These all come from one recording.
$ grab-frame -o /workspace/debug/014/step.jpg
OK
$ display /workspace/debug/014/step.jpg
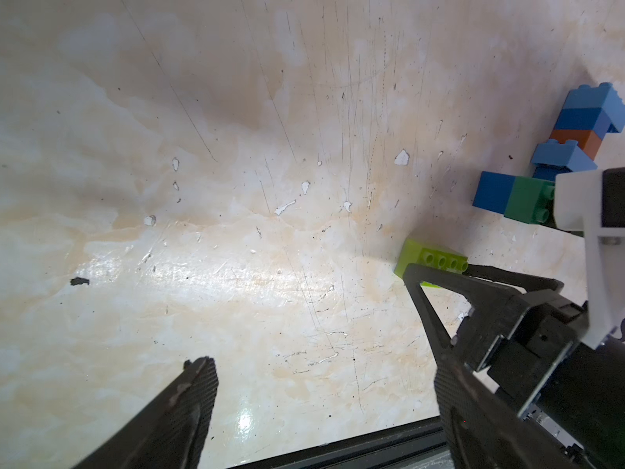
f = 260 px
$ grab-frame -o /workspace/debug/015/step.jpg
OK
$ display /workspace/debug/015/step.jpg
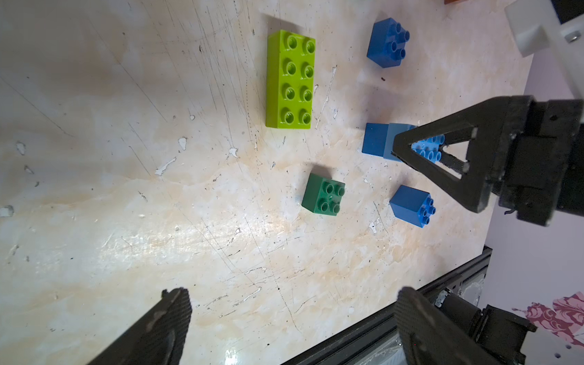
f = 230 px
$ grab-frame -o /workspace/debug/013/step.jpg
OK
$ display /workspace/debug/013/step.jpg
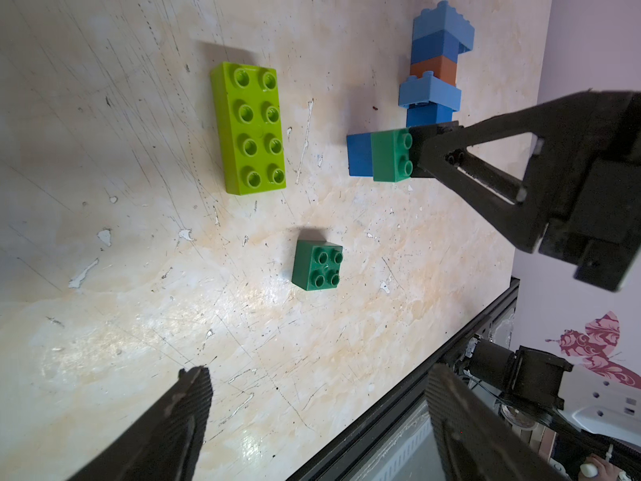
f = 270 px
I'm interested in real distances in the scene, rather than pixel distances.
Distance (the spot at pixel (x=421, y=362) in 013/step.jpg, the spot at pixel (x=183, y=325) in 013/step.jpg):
341 millimeters
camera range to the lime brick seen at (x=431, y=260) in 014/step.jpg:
214 millimeters
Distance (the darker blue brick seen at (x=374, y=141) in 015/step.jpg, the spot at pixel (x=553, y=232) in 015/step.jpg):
661 millimeters
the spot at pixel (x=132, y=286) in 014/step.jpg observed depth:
147 millimeters
